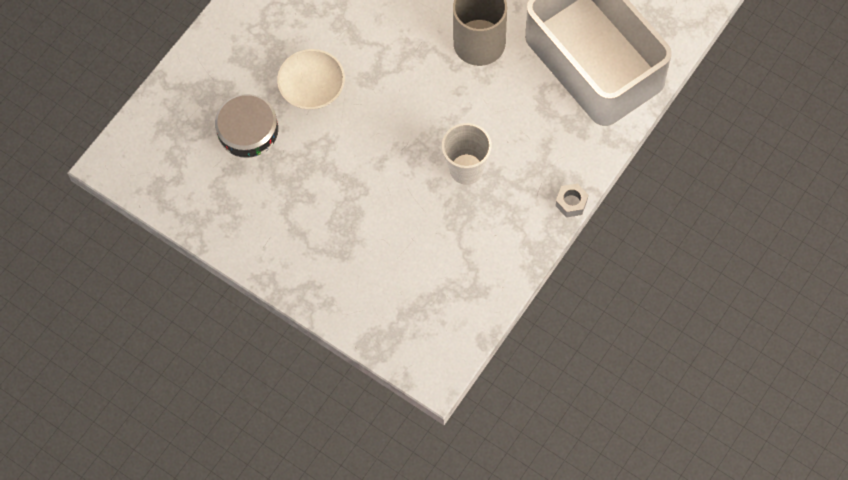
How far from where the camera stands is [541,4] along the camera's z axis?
242.5 centimetres

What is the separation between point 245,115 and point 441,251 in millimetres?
330

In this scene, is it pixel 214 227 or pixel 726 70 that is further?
pixel 726 70

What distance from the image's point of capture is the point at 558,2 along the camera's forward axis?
8.060ft

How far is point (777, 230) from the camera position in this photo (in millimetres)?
3314

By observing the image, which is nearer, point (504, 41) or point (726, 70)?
point (504, 41)

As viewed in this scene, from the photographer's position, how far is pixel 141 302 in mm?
3286

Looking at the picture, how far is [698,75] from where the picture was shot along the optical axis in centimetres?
344.4

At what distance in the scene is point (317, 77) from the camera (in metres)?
2.45

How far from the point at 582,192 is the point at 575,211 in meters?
0.03

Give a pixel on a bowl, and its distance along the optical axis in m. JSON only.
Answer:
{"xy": [311, 79], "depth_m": 2.453}

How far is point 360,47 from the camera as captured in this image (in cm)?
247.5

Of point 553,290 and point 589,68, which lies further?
point 553,290

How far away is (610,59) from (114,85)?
1337 mm

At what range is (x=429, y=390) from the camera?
2278 mm

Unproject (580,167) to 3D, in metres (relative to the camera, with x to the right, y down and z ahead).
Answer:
(0.215, -0.099, 2.396)

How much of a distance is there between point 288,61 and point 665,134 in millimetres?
1158

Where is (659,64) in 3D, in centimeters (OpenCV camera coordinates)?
(31.8, -23.7, 235.9)

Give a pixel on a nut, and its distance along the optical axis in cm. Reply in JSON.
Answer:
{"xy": [571, 192], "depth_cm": 237.1}
